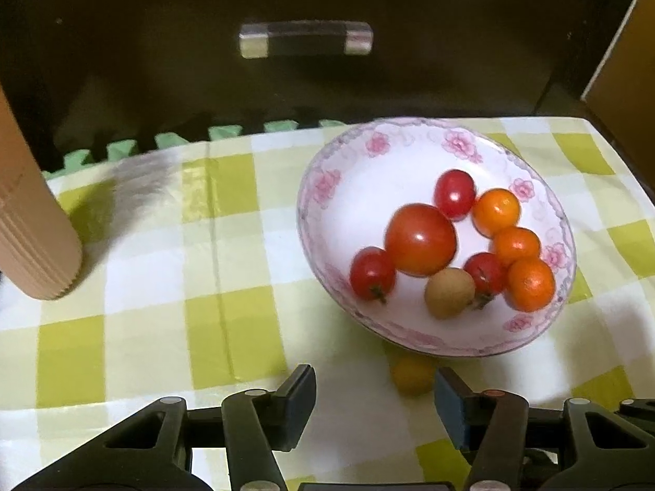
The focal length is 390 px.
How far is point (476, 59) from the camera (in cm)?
28.2
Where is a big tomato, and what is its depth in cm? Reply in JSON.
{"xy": [420, 239], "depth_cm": 21.9}
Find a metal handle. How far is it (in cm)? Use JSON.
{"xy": [306, 38], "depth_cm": 22.4}
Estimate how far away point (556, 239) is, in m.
0.254
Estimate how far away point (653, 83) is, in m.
0.599
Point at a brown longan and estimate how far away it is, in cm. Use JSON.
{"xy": [449, 293], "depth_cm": 21.8}
